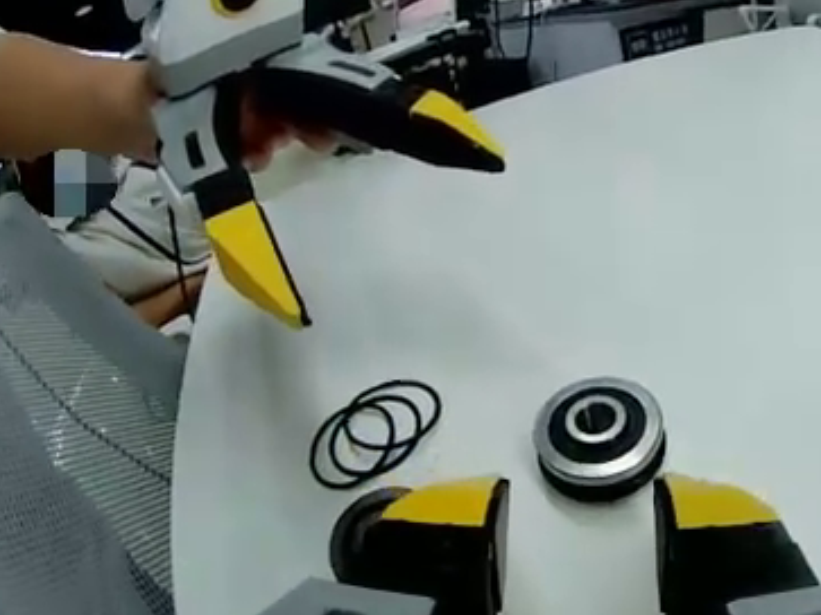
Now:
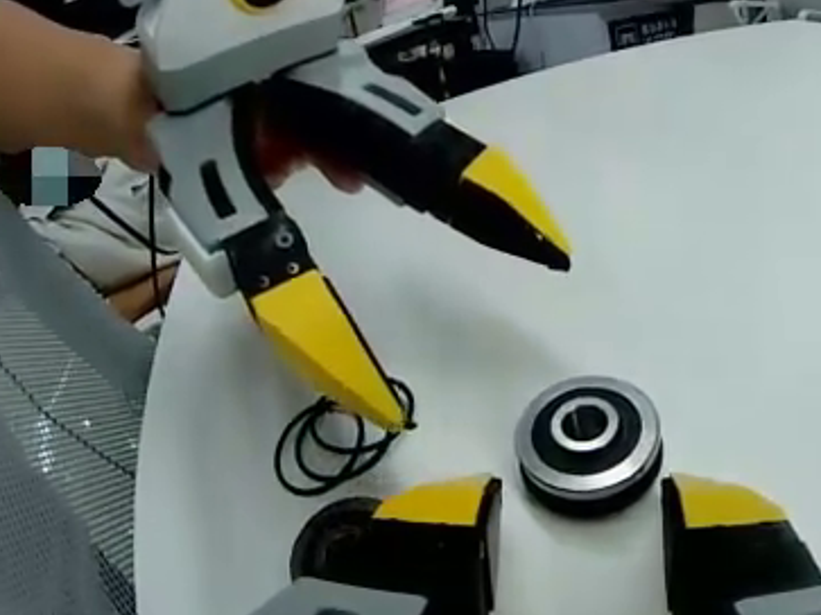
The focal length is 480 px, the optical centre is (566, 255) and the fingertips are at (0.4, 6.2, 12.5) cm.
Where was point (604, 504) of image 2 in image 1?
[614, 489]
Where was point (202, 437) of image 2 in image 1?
[237, 433]
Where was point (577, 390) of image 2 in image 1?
[589, 389]
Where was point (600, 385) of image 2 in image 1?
[609, 385]
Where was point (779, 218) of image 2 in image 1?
[779, 227]
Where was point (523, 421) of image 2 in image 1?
[541, 417]
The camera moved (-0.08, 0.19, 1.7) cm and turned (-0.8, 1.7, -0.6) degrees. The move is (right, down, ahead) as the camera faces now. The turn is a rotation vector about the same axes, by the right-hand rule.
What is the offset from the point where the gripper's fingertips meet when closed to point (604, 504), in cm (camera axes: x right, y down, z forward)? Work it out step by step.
Same point in image 1: (614, 489)
Lens distortion: noticeable, but triangulation still works here
Corrected for the turn = (614, 489) rotated by (0.8, -1.7, 0.6) degrees = (597, 481)
Shift in y = 481 - 504 = -23 px
Pixels from centre = 481 - 255 = 226 px
Depth = (focal length * move down - pixels from centre * move ahead) / shift = (480 * 0.19 - 226 * 1.7) / (-23) = (91.2 - 384.2) / (-23) = -293 / (-23) = 12.7 cm
Right of the camera ~ 1.1 cm
Down from the camera ~ 7.3 cm
From the fingertips = (right, down, depth) - fingertips = (1.1, 7.3, 12.7) - (0.4, 6.2, 12.5) = (0.7, 1.1, 0.2) cm
Between the fingers? maybe
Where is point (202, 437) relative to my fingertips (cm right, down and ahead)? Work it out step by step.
Same point in image 1: (237, 433)
Lens distortion: too large to triangulate
Depth ~ 16.2 cm
Right of the camera ~ -16.7 cm
Down from the camera ~ 8.4 cm
From the fingertips = (right, down, depth) - fingertips = (-16.7, 8.4, 16.2) - (0.4, 6.2, 12.5) = (-17.1, 2.2, 3.7) cm
Between the fingers? no
